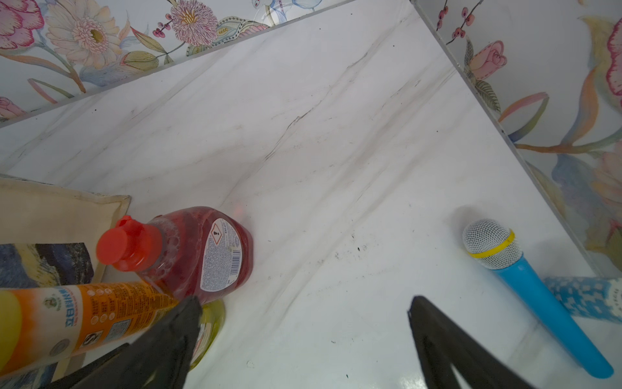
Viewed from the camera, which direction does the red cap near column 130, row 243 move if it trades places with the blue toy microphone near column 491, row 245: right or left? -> Right
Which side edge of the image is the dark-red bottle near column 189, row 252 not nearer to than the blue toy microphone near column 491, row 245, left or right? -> Right
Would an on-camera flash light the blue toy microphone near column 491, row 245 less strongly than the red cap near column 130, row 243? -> Yes
